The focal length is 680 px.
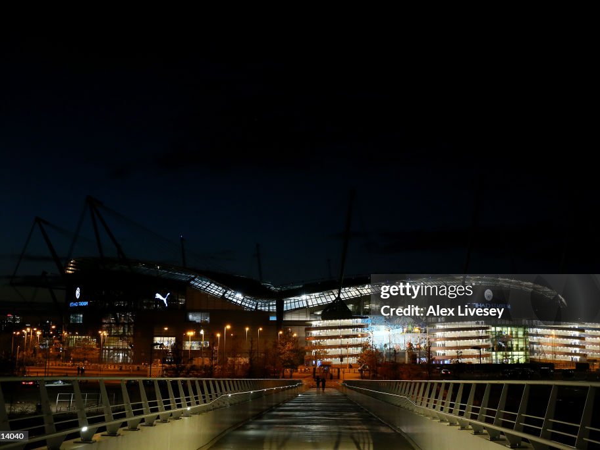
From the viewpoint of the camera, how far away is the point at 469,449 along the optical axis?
514 inches

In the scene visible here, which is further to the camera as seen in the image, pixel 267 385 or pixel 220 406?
pixel 267 385

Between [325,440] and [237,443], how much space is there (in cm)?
241

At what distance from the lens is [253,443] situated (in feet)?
59.8

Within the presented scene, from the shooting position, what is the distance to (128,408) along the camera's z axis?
13.5m

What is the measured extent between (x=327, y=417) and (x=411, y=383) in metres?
6.59

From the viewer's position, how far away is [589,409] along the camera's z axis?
8239mm

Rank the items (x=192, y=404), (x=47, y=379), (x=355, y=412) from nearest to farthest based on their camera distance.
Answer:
(x=47, y=379)
(x=192, y=404)
(x=355, y=412)

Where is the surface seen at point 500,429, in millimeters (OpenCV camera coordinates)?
(3402, 3476, 11442)

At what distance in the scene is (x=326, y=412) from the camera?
104 feet

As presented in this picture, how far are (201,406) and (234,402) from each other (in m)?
8.81

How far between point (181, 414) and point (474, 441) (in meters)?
8.51

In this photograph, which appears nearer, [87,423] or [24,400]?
[87,423]

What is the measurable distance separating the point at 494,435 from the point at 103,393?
713 centimetres

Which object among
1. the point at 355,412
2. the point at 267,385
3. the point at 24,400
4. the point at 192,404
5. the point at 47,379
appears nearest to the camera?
the point at 47,379

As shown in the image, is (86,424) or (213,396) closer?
(86,424)

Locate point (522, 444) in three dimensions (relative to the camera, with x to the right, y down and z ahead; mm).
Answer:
(3524, 3478, 10691)

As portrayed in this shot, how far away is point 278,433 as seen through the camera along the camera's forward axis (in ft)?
68.6

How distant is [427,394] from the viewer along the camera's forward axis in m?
24.8

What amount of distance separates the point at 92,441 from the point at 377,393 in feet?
106

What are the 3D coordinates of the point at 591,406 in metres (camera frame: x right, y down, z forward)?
(3.55, 2.21, 8.22)

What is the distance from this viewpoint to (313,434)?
20.1 metres

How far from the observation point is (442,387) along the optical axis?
74.3 ft
